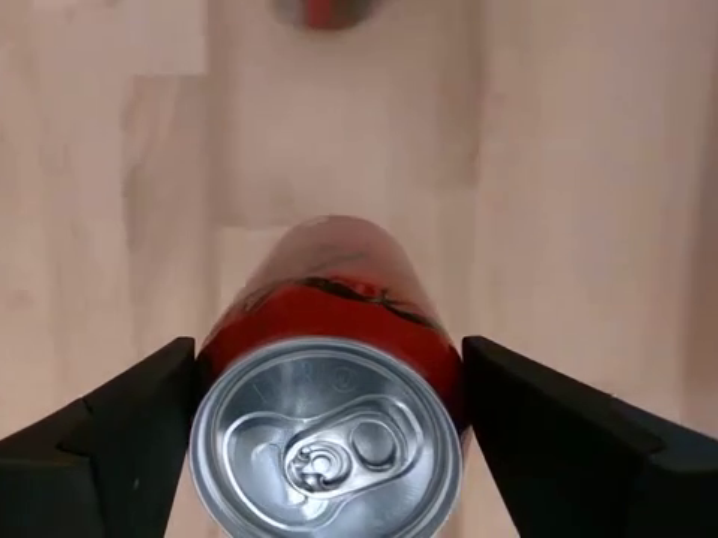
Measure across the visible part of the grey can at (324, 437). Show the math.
True span: about 5.0 cm
Opposite edges: (192, 437), (456, 437)
Span in the image = 456 - 192 = 264 px
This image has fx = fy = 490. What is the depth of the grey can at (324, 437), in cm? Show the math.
Distance from the camera = focal length * true span / span in the image = 490 * 5.0 / 264 = 9.3 cm
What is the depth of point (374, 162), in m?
0.249
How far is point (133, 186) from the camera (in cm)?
25.8
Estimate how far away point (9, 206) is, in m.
0.263
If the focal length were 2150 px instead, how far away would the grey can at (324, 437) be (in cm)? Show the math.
Distance from the camera = focal length * true span / span in the image = 2150 * 5.0 / 264 = 40.7 cm
